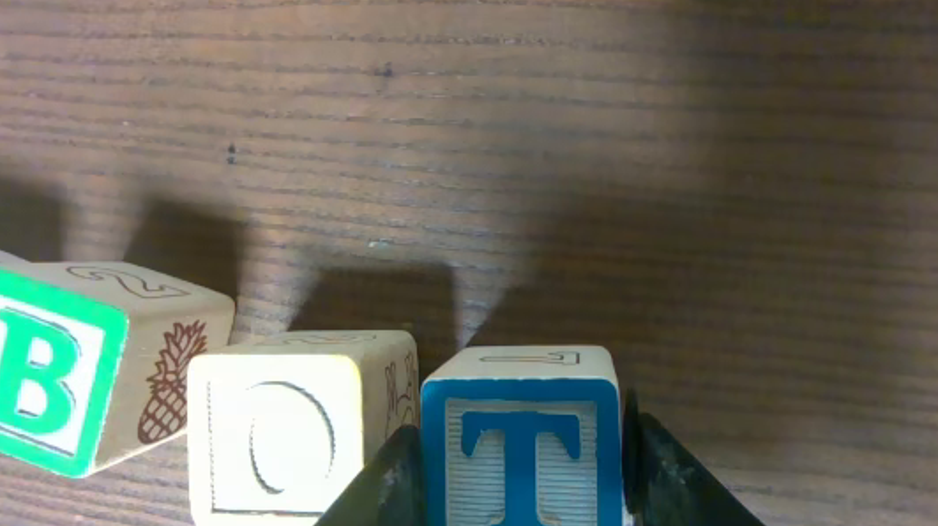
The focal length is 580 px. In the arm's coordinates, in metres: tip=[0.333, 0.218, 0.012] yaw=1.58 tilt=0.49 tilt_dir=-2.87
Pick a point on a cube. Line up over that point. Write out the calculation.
Cube: at (304, 392)
Spot straight below the gripper: (512, 474)
Offset right in the picture ≈ -0.031 m
Offset up in the picture ≈ 0.014 m
Picture right, in the arm's axes = (cos(yaw), sin(yaw)) = (cos(1.58), sin(1.58)) = (-0.009, 1.000)
Picture up, in the arm's axes = (-sin(yaw), cos(yaw)) = (-1.000, -0.009)
Move = offset right · picture right + offset up · picture up = -0.031 · (-0.009, 1.000) + 0.014 · (-1.000, -0.009) = (-0.014, -0.031) m
Goal = tip + move = (0.333, 0.218) + (-0.014, -0.031) = (0.319, 0.187) m
Distance to move = √((-0.014)² + (-0.031)²) = 0.034 m
Lined up to begin with (within 0.02 m)? 0.034 ≥ 0.02, so no
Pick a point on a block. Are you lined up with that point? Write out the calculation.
Block: at (521, 401)
Spot straight below the gripper: (512, 474)
Offset right in the picture ≈ 0.003 m
Offset up in the picture ≈ 0.014 m
Picture right, in the arm's axes = (cos(yaw), sin(yaw)) = (cos(1.58), sin(1.58)) = (-0.009, 1.000)
Picture up, in the arm's axes = (-sin(yaw), cos(yaw)) = (-1.000, -0.009)
Move = offset right · picture right + offset up · picture up = 0.003 · (-0.009, 1.000) + 0.014 · (-1.000, -0.009) = (-0.014, 0.003) m
Goal = tip + move = (0.333, 0.218) + (-0.014, 0.003) = (0.319, 0.221) m
Distance to move = √((-0.014)² + 0.003²) = 0.014 m
Lined up (within 0.02 m)? 0.014 < 0.02, so yes
